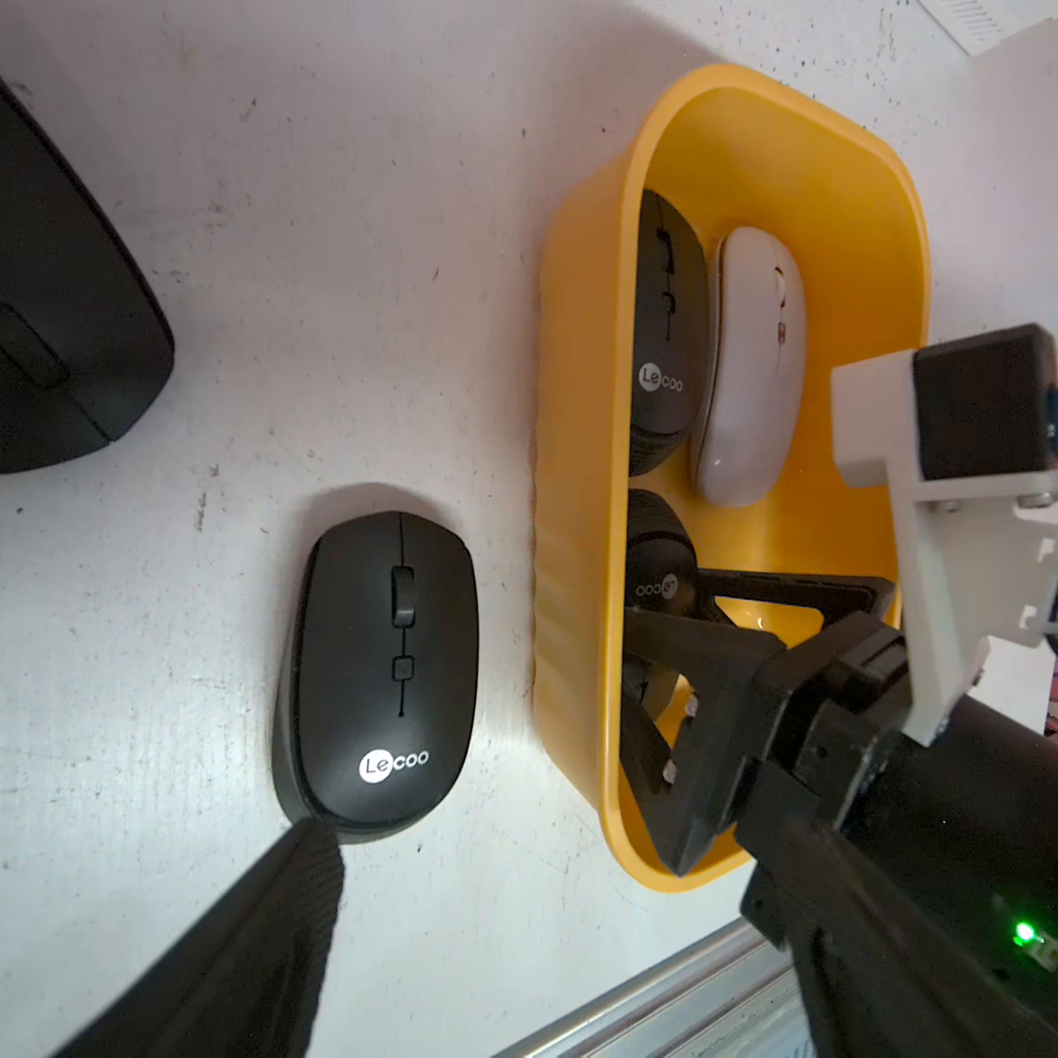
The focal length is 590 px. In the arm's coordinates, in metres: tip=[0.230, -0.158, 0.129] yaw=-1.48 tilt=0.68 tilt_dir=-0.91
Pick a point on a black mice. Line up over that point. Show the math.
Black mice: pixel (379, 674)
Going straight down, the gripper lands at: (376, 675)
Gap right in the image ≈ 0.001 m
Gap up in the image ≈ 0.000 m
Image right, in the arm's axes = (cos(yaw), sin(yaw)) = (cos(-1.48), sin(-1.48)) = (0.091, -0.996)
Image up, in the arm's axes = (-sin(yaw), cos(yaw)) = (0.996, 0.091)
Move = gap right × image right + gap up × image up = 0.001 × (0.091, -0.996) + 0.000 × (0.996, 0.091) = (0.000, -0.001) m
New position = tip + move = (0.230, -0.158) + (0.000, -0.001) = (0.230, -0.159) m
Distance to move = √(0.000² + (-0.001)²) = 0.001 m
Lined up to begin with (within 0.02 m)? 0.001 < 0.02, so yes
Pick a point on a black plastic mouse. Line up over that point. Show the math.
Black plastic mouse: pixel (673, 295)
Going straight down, the gripper lands at: (376, 675)
Gap right in the image ≈ 0.108 m
Gap up in the image ≈ 0.111 m
Image right, in the arm's axes = (cos(yaw), sin(yaw)) = (cos(-1.48), sin(-1.48)) = (0.091, -0.996)
Image up, in the arm's axes = (-sin(yaw), cos(yaw)) = (0.996, 0.091)
Move = gap right × image right + gap up × image up = 0.108 × (0.091, -0.996) + 0.111 × (0.996, 0.091) = (0.120, -0.097) m
New position = tip + move = (0.230, -0.158) + (0.120, -0.097) = (0.350, -0.255) m
Distance to move = √(0.120² + (-0.097)²) = 0.154 m
Lined up to begin with (within 0.02 m)? 0.154 ≥ 0.02, so no
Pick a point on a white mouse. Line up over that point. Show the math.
White mouse: pixel (743, 431)
Going straight down, the gripper lands at: (376, 675)
Gap right in the image ≈ 0.157 m
Gap up in the image ≈ 0.066 m
Image right, in the arm's axes = (cos(yaw), sin(yaw)) = (cos(-1.48), sin(-1.48)) = (0.091, -0.996)
Image up, in the arm's axes = (-sin(yaw), cos(yaw)) = (0.996, 0.091)
Move = gap right × image right + gap up × image up = 0.157 × (0.091, -0.996) + 0.066 × (0.996, 0.091) = (0.080, -0.150) m
New position = tip + move = (0.230, -0.158) + (0.080, -0.150) = (0.310, -0.308) m
Distance to move = √(0.080² + (-0.150)²) = 0.170 m
Lined up to begin with (within 0.02 m)? 0.170 ≥ 0.02, so no
